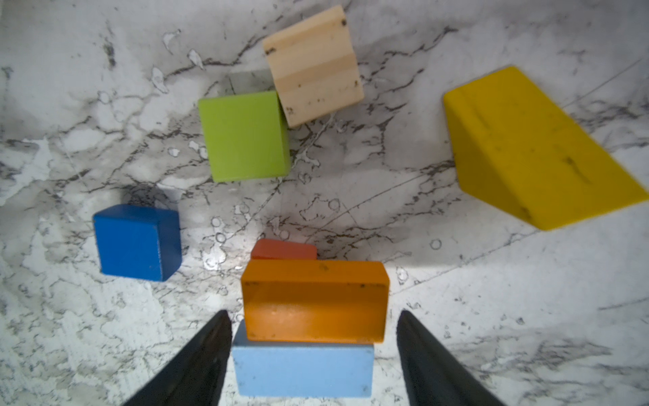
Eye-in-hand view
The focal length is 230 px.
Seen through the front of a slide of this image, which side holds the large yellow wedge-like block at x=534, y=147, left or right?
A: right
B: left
A
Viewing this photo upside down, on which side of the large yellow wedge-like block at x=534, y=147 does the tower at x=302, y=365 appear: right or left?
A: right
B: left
A
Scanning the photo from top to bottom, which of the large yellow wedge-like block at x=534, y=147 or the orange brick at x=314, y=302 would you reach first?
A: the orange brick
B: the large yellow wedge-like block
B
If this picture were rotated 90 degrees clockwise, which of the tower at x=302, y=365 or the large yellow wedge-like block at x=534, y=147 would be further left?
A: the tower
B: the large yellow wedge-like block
A
